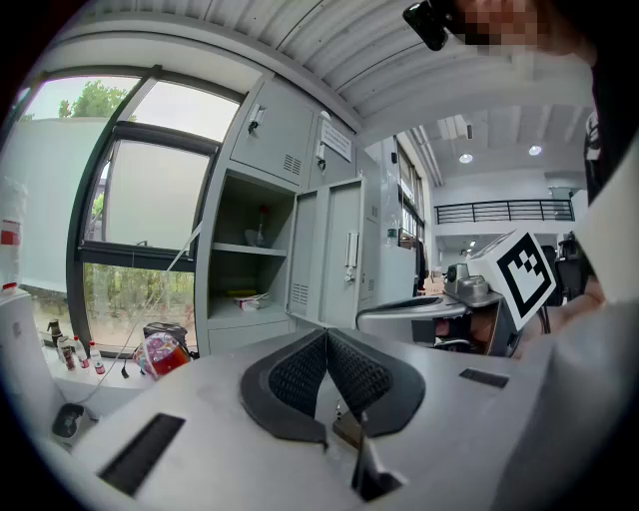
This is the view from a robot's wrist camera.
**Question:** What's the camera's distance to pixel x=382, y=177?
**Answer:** 40.2 in

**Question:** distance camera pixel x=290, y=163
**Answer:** 19.1 in

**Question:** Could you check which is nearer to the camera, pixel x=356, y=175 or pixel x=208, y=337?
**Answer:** Pixel x=208, y=337

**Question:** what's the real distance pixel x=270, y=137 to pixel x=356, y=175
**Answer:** 19.4 in

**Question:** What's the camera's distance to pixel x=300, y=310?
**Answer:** 18.3 in

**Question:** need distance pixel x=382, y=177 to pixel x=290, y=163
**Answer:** 32.6 in

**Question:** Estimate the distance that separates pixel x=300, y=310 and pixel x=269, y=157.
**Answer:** 20.2 in

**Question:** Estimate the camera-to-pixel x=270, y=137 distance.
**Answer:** 16.7 in

